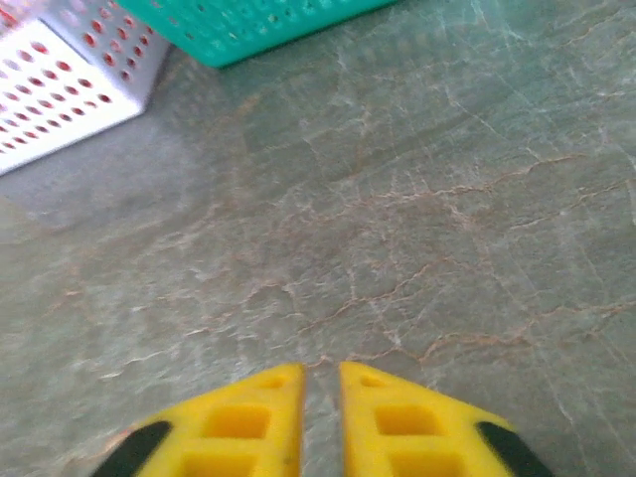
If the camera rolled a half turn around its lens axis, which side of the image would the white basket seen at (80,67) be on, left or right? Right
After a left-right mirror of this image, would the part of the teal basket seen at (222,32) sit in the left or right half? Right
